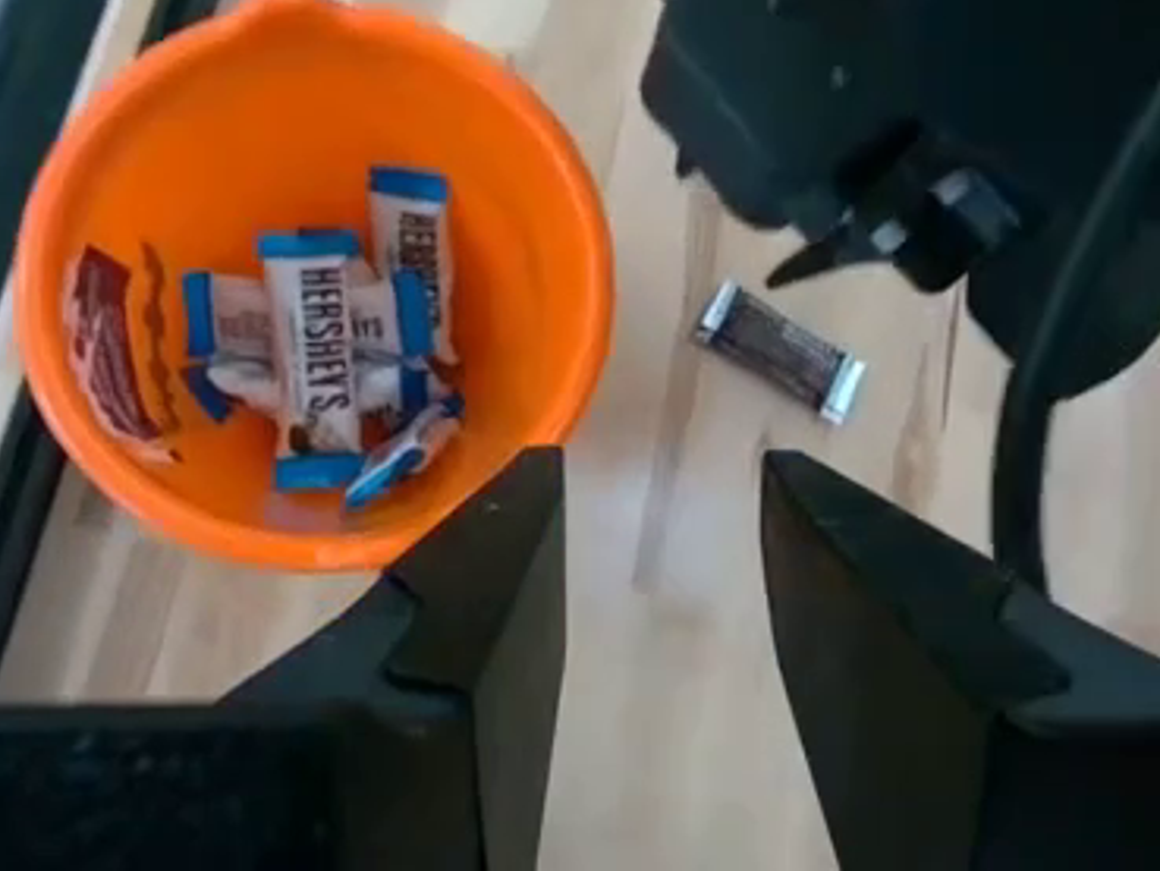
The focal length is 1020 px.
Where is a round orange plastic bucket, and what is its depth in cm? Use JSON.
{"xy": [227, 143], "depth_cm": 34.5}
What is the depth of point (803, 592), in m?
0.092
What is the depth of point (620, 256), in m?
0.457
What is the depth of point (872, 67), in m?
0.200
